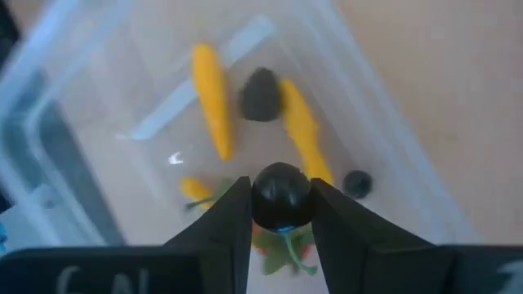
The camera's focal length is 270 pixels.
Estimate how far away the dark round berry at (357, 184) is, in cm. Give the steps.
Real span ≈ 1.5 cm
Endpoints: (347, 174), (367, 194)
Apparent span = √((367 - 347)² + (194 - 174)²) = 28 px
Depth = focal length × real span / apparent span = 270 × 1.5 / 28 = 14.5 cm
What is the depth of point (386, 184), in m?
0.14
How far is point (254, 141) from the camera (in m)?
0.16
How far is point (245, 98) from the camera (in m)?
0.15
